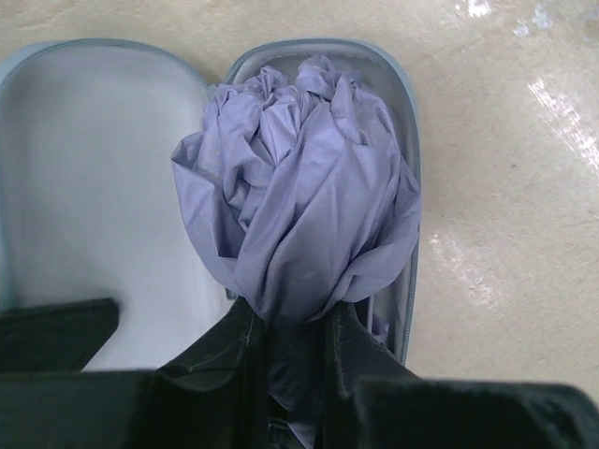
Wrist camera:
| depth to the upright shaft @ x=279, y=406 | no upright shaft in view |
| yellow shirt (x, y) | not in the image |
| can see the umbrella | nope |
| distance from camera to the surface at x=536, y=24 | 14.9 centimeters |
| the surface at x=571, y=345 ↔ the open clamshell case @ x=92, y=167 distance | 23.8 centimeters |
